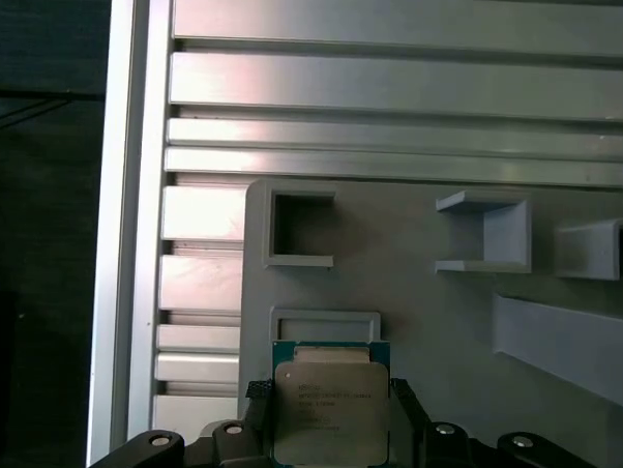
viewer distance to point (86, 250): 1.072 meters
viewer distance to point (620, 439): 0.230 meters
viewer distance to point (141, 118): 0.240 meters
